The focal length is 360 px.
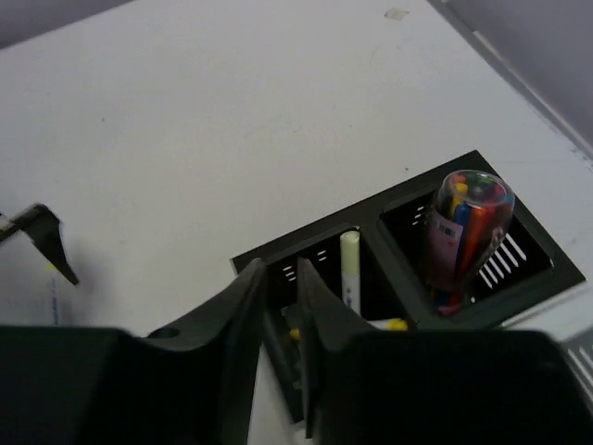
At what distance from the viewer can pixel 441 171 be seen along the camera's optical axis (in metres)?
0.25

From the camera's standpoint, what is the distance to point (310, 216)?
1.292 feet

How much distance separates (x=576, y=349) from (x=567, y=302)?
42 mm

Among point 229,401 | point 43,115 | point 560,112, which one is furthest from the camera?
point 43,115

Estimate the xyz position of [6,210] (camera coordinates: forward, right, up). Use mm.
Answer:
(453, -367, 22)

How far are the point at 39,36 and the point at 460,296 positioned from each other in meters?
0.76

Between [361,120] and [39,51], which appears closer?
[361,120]

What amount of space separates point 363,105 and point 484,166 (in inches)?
9.31

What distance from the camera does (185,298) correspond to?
372mm

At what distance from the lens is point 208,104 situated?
1.596 ft

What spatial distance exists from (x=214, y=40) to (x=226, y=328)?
0.57 metres

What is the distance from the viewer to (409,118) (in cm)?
43.4

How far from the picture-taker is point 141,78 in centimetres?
52.8

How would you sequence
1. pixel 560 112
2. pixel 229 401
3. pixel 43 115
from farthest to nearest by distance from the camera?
1. pixel 43 115
2. pixel 560 112
3. pixel 229 401

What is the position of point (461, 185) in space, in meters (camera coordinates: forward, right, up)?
(0.224, 0.102, 0.026)

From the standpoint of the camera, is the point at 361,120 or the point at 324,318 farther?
the point at 361,120

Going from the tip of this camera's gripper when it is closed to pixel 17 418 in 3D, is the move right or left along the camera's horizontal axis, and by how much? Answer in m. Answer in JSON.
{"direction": "left", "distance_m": 0.016}

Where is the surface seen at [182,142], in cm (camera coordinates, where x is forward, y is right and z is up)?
(46.4, -14.7, 11.0)

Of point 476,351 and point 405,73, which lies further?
point 405,73

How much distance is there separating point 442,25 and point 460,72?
0.299 feet

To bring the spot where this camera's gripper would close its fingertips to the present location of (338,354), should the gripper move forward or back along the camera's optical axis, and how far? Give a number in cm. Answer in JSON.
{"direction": "back", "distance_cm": 10.6}

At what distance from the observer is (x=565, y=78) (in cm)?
40.9

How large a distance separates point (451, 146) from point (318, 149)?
151 mm

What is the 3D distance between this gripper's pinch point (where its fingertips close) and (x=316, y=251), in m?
0.10

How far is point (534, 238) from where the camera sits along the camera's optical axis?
222 millimetres

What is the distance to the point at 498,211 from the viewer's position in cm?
21.0

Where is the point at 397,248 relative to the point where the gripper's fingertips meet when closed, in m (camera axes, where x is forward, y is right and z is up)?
(0.081, 0.071, 0.003)
